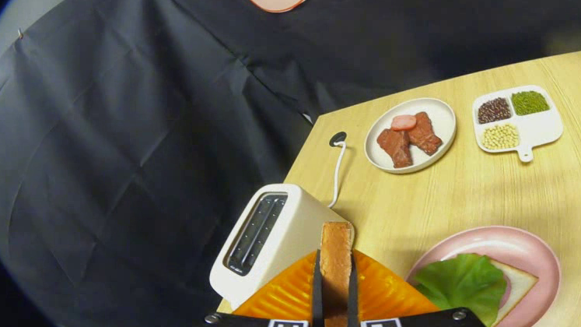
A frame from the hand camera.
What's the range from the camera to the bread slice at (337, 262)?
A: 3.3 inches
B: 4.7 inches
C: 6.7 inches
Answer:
B
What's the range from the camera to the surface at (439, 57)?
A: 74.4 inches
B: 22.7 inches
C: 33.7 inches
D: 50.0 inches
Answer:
B
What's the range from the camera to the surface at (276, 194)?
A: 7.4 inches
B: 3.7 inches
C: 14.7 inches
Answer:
C
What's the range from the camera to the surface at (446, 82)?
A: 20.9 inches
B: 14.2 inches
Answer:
A
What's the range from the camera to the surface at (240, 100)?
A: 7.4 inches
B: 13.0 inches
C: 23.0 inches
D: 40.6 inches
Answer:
D
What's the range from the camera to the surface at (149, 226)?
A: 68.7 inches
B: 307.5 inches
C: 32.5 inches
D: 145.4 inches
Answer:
C
